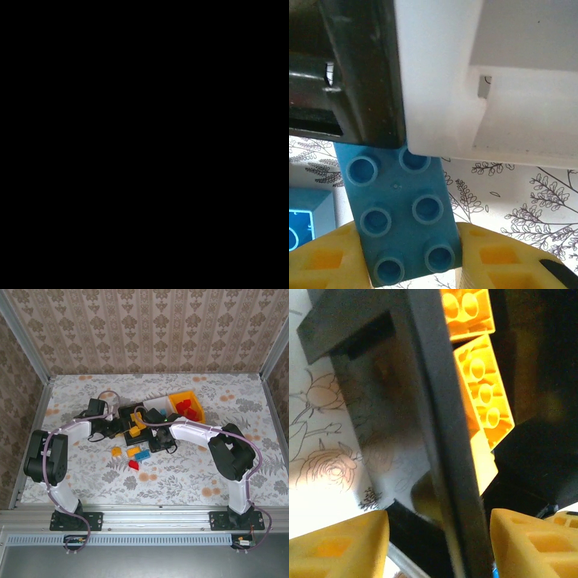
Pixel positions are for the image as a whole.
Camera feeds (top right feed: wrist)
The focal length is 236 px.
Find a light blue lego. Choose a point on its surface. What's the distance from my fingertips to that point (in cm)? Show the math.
Where the fingertips would meet: pixel (412, 233), depth ≈ 9.3 cm
Light blue lego: pixel (405, 220), depth ≈ 7.5 cm
Forward = object depth - fingertip depth = 7.5 - 9.3 = -1.8 cm
Right of the fingertips ≈ -0.3 cm
Down from the fingertips ≈ -1.1 cm
Distance = sqrt(forward^2 + right^2 + down^2) = sqrt((-1.8)^2 + (-0.3)^2 + (-1.1)^2) = 2.1 cm
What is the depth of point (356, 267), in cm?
6.1
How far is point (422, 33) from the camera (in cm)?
4.0
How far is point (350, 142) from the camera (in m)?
0.06
